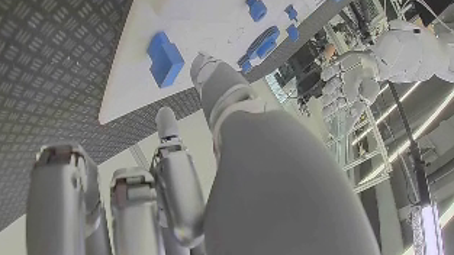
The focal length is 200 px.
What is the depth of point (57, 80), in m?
0.091
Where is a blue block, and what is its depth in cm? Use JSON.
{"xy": [166, 58], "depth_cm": 11.9}
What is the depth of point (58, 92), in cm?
9.8
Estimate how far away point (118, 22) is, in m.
0.096
